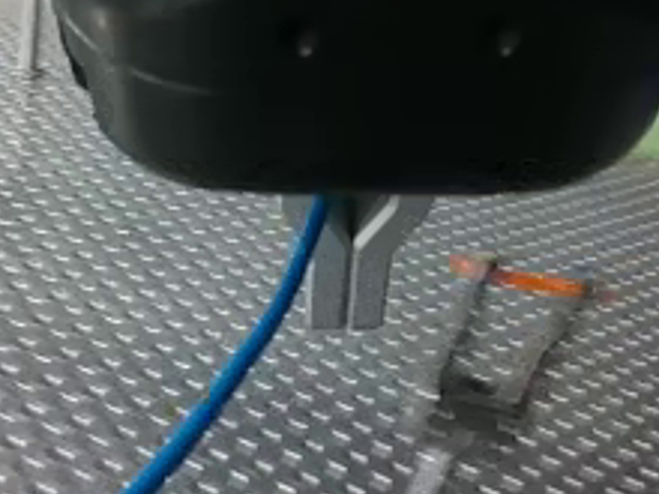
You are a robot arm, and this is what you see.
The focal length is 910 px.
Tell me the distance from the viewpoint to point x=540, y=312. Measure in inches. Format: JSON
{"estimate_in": 21.3}
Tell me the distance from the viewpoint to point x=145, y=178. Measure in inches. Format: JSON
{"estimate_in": 22.3}
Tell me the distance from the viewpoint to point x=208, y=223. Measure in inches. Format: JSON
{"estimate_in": 21.2}
